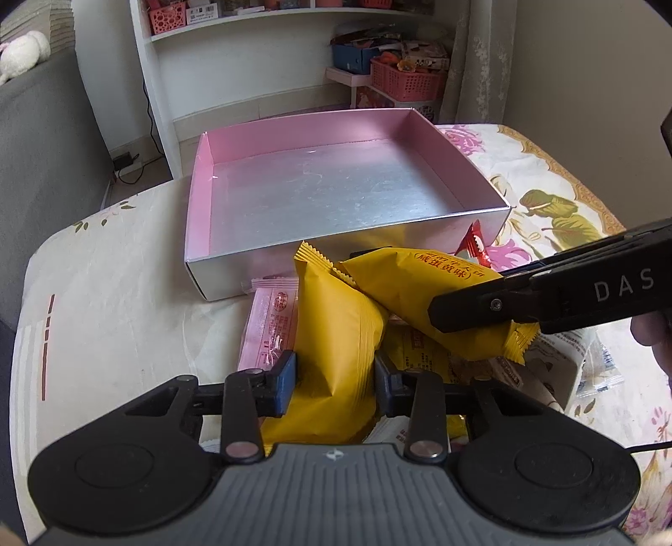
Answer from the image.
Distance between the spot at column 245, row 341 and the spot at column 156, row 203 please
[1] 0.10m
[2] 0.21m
[2] 0.21m

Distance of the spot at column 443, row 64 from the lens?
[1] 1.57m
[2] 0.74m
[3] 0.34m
[2] 0.74m

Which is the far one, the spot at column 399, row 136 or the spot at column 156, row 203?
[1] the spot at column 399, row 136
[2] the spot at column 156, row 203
[1] the spot at column 399, row 136

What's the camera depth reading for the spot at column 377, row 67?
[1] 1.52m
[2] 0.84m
[2] 0.84m

